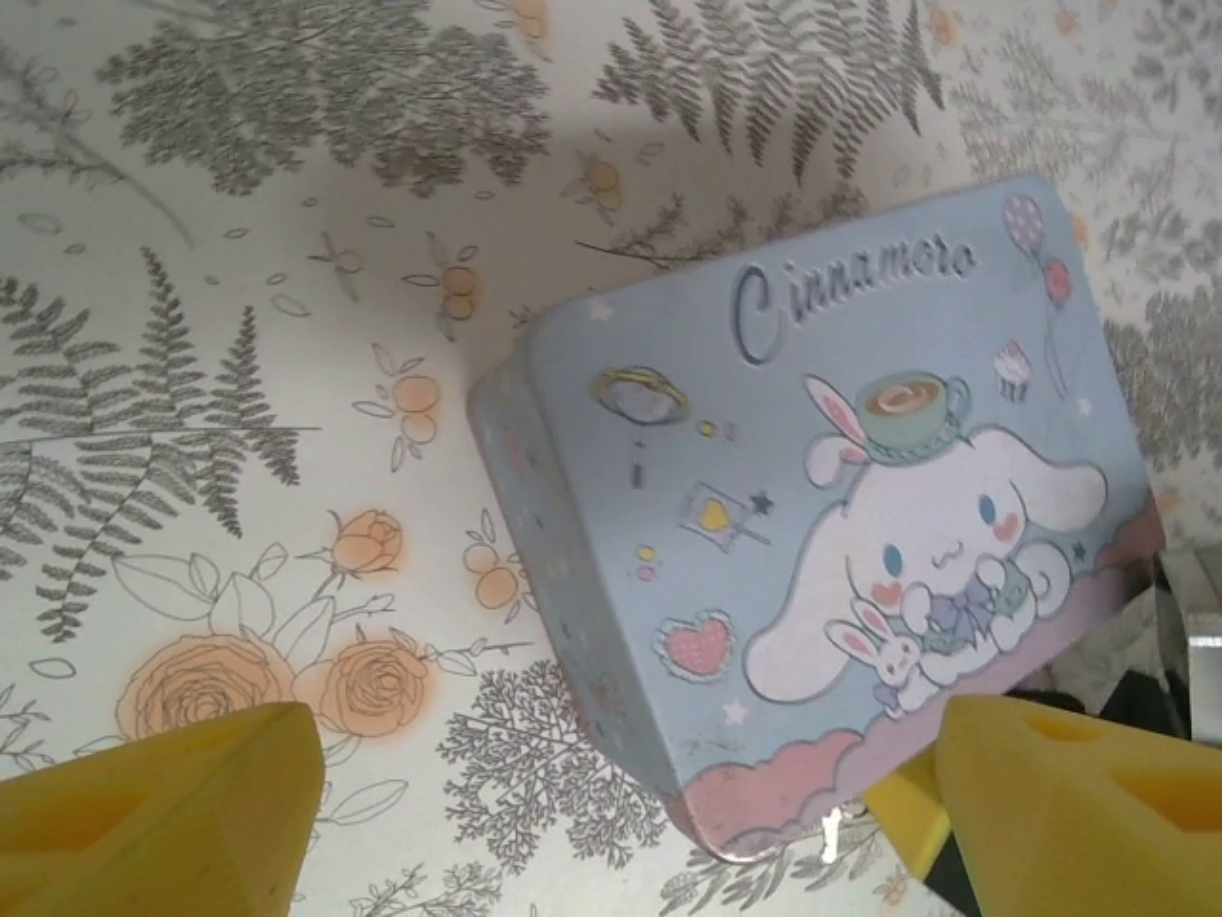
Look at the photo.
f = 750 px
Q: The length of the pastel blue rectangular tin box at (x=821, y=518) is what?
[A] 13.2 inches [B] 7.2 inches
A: [B] 7.2 inches
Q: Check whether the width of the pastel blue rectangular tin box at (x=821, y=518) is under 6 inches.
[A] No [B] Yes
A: [B] Yes
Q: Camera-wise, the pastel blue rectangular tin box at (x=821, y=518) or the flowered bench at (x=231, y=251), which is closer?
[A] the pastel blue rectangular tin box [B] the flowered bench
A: [A] the pastel blue rectangular tin box
